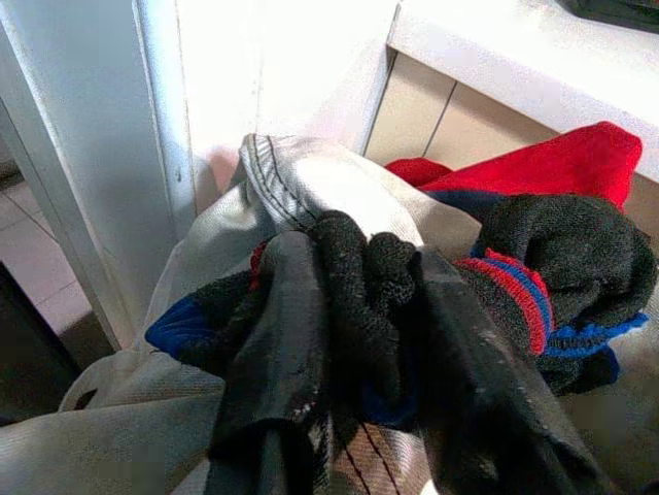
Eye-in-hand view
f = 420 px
**Question:** Give me the range from the camera to the dark sock at pixel (360,298).
**Answer:** 0.07 m.

**Question:** Give me the range from the camera to point (392,296).
**Answer:** 0.08 m.

**Question:** Give me the range from the camera to point (171,391).
**Answer:** 0.11 m.

**Question:** Give me the range from the camera to point (544,144).
**Answer:** 0.22 m.

**Question:** Give me the range from the camera to point (12,133).
**Answer:** 0.29 m.

**Question:** Give me the range from the camera to point (293,236).
**Answer:** 0.09 m.

**Question:** Please tell me the depth of point (56,113) as seen from the camera.
**Answer:** 0.25 m.

**Question:** How far does the dark sock at pixel (360,298) sit from point (12,133)?
**Answer:** 0.32 m.

